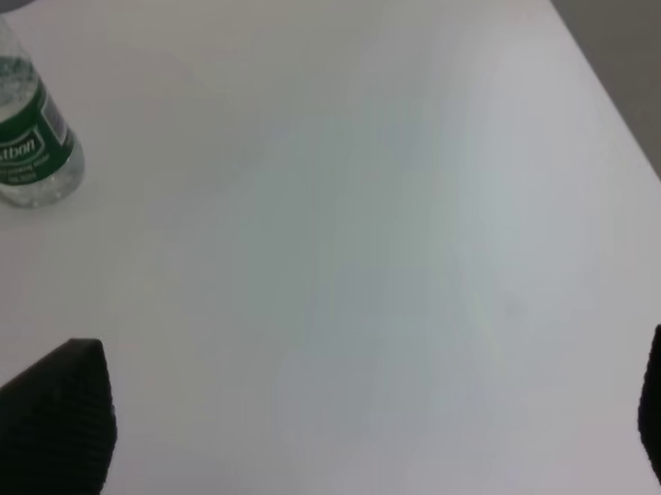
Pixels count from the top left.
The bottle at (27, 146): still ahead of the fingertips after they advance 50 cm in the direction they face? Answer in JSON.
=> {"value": false}
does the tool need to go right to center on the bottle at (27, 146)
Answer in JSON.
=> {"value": false}
